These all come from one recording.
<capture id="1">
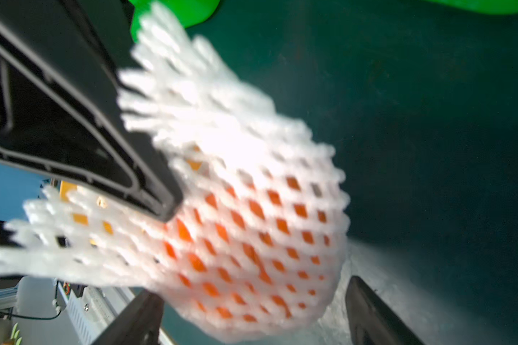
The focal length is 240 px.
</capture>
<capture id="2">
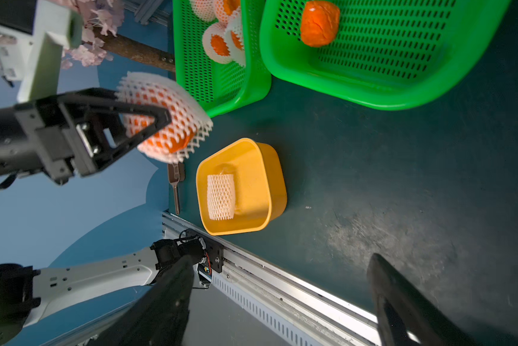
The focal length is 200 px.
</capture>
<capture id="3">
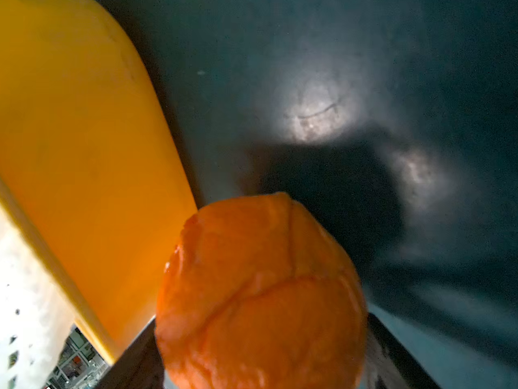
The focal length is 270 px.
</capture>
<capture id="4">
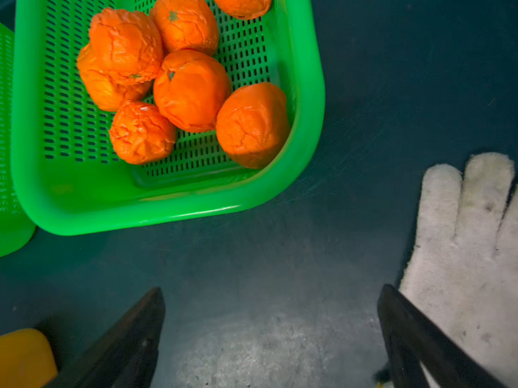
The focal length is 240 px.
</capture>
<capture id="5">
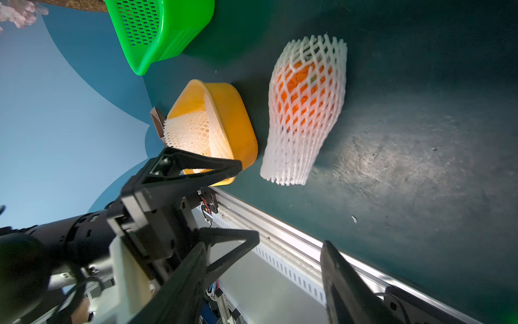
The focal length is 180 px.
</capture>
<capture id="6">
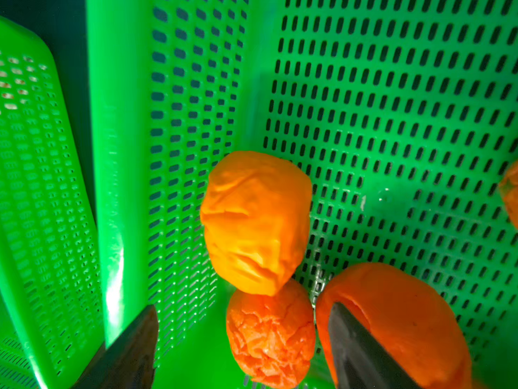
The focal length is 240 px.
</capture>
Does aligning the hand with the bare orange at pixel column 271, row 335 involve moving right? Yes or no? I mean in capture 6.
Yes.
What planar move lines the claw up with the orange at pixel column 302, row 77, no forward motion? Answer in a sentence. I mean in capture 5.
You'd go 36 mm right and 71 mm up.
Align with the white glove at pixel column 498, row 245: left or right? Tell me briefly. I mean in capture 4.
Right, judging by the image.
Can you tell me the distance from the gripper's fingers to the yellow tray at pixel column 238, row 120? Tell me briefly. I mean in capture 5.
approx 216 mm
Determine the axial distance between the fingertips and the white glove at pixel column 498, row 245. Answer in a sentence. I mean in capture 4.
It's 78 mm.
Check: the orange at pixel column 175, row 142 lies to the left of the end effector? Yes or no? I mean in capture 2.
Yes.
